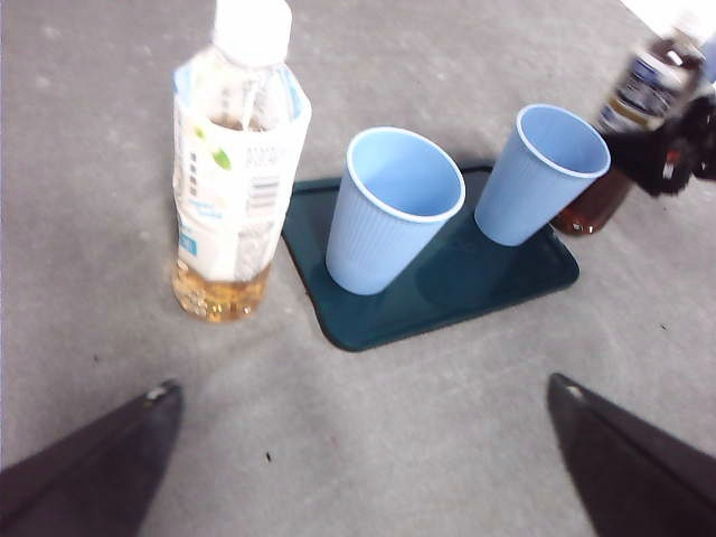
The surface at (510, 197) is 0.058 meters above the work surface.
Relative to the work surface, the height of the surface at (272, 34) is 0.209 meters.
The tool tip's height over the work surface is 0.216 meters.
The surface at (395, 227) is 0.099 meters above the work surface.
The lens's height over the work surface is 0.328 meters.
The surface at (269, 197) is 0.131 meters above the work surface.
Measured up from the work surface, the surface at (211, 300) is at 0.030 meters.
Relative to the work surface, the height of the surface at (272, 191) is 0.134 meters.
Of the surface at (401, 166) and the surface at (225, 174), the surface at (401, 166) is lower.
